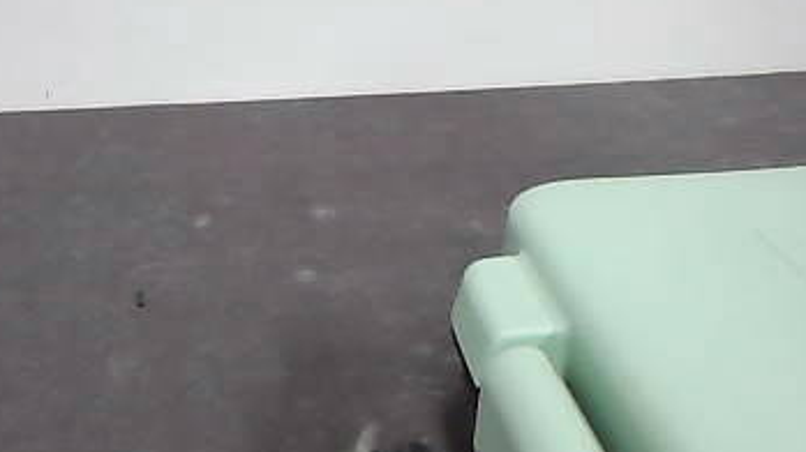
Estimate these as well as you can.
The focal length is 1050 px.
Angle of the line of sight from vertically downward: 65°
